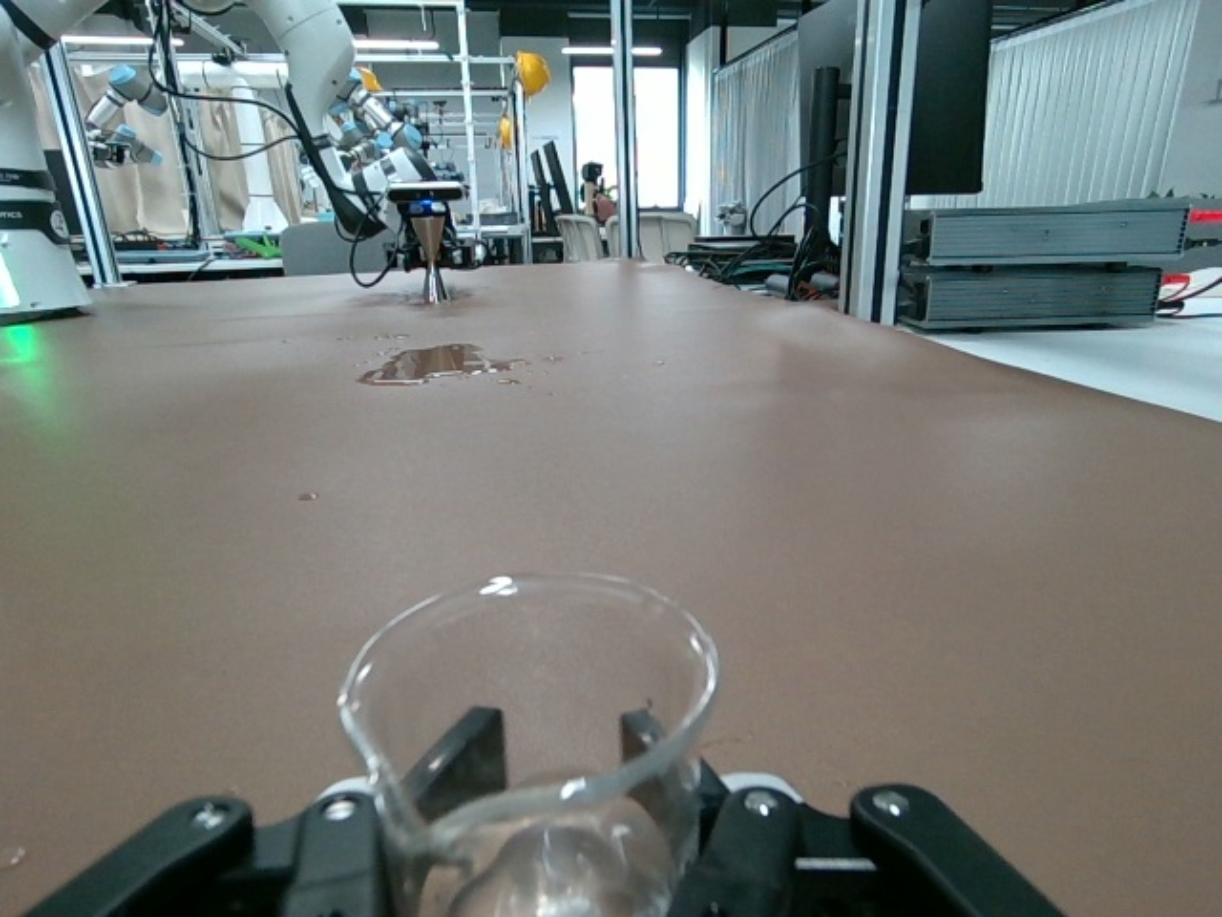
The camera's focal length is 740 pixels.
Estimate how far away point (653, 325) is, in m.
0.79
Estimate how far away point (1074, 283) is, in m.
0.75
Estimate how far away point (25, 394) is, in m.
0.56
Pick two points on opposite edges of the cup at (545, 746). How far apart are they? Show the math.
Physical span ~ 6.1 cm
Endpoints: (354, 746), (694, 746)
Span in pixels = 694 - 354 = 340 px
